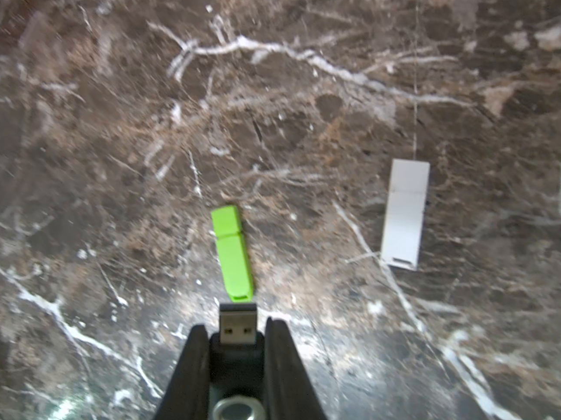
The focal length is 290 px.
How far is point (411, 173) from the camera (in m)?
0.16
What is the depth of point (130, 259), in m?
0.24
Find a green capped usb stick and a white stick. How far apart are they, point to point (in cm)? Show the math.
Green capped usb stick: pixel (232, 253), depth ≈ 19.7 cm
White stick: pixel (404, 213), depth ≈ 16.1 cm
Offset across the image ≈ 10.0 cm
Depth offset = 19.7 − 16.1 = 3.6 cm
Total distance = √(offset across the image² + depth offset²) = √(10.0² + 3.6²) = 10.6 cm
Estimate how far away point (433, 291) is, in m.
0.16
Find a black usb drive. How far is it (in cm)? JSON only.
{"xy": [238, 347], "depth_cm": 8.5}
